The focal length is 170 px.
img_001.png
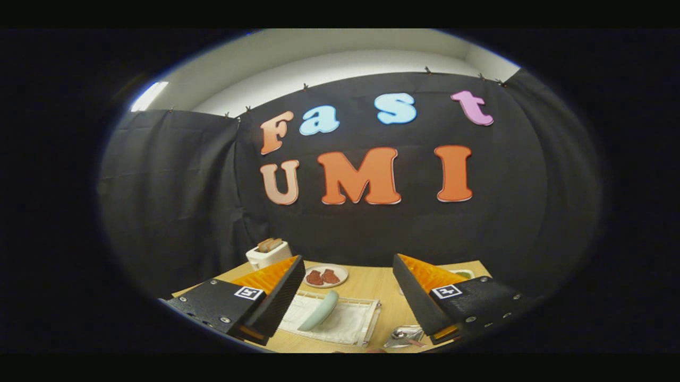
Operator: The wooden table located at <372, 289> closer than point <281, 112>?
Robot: yes
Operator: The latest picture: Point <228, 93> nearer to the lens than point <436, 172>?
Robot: no
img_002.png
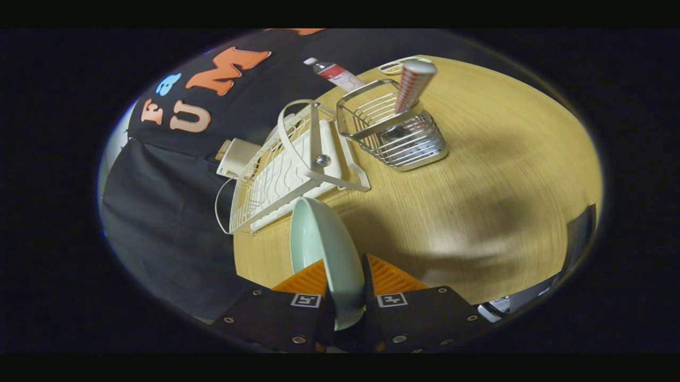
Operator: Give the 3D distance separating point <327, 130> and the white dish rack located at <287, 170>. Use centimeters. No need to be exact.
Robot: approximately 15 cm
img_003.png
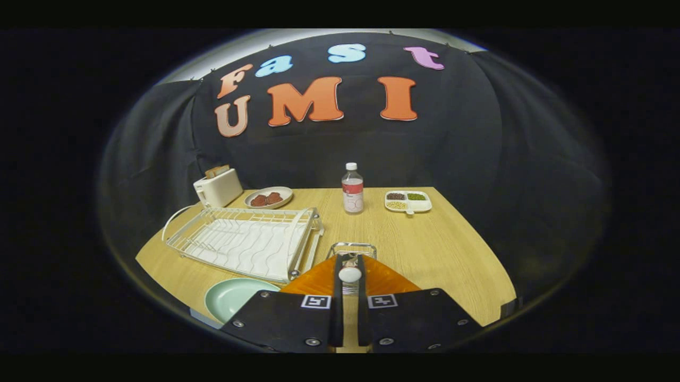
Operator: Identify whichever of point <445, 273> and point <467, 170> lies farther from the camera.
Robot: point <467, 170>
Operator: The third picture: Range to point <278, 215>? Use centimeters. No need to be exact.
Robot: approximately 53 cm
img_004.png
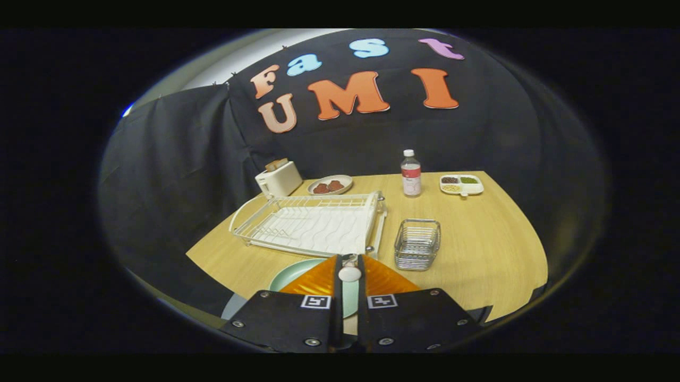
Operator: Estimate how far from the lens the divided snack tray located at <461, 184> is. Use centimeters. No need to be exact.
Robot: approximately 51 cm
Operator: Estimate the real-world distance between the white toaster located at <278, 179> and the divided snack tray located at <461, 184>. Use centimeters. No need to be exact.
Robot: approximately 72 cm
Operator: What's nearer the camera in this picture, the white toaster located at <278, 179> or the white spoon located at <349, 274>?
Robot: the white spoon
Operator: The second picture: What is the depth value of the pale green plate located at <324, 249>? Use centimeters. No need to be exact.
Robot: approximately 10 cm
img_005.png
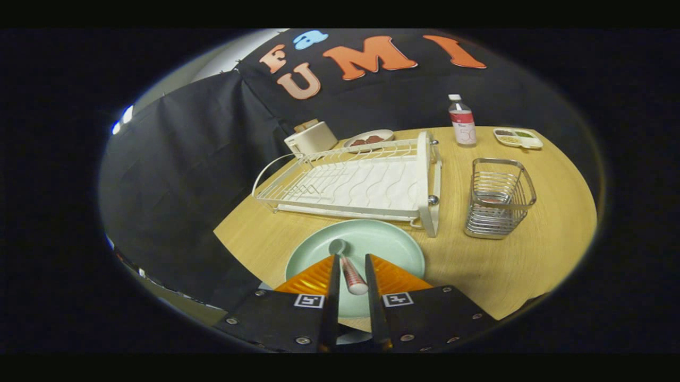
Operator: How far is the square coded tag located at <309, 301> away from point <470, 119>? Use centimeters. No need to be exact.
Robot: approximately 48 cm
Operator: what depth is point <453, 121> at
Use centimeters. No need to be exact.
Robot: approximately 33 cm
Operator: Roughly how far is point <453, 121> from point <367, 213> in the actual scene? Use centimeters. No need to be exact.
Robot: approximately 35 cm
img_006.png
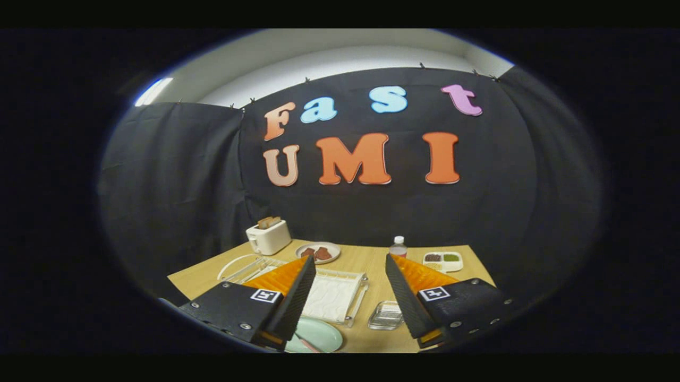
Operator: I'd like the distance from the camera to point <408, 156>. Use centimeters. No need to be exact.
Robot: approximately 64 cm
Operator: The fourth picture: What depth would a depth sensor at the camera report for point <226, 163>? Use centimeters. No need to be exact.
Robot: approximately 94 cm
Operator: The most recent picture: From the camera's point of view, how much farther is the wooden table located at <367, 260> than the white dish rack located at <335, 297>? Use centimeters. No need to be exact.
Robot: approximately 22 cm
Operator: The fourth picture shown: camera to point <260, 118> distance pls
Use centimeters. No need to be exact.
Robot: approximately 80 cm
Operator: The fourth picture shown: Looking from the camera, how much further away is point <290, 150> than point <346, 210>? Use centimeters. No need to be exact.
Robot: approximately 33 cm
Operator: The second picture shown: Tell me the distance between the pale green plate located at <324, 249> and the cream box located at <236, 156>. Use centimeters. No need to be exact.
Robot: approximately 66 cm
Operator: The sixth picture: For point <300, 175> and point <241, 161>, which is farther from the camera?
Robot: point <241, 161>
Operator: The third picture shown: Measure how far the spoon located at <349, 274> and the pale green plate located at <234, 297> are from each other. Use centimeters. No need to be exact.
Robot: approximately 29 cm
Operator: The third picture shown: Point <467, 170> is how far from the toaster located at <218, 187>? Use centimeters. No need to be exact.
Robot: approximately 105 cm
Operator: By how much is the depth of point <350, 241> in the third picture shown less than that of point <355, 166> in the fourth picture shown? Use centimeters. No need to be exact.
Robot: 39 cm
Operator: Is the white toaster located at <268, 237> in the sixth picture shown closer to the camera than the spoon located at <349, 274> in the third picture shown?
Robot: no
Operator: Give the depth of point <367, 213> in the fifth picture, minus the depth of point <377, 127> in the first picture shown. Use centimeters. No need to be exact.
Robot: -36 cm
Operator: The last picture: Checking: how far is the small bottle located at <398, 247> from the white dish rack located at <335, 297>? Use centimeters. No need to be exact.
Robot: approximately 26 cm
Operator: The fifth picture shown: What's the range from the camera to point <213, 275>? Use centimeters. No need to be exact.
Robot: approximately 76 cm
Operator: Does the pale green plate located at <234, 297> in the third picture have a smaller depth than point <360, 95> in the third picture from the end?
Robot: yes
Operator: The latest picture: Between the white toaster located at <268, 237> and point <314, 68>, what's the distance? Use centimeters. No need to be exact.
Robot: approximately 105 cm
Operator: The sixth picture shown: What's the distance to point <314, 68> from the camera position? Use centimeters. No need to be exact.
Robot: approximately 71 cm
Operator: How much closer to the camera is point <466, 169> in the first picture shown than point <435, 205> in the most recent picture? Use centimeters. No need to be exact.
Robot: 11 cm
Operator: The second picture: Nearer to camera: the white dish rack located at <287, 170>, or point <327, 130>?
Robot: point <327, 130>
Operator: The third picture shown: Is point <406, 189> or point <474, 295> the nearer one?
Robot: point <474, 295>
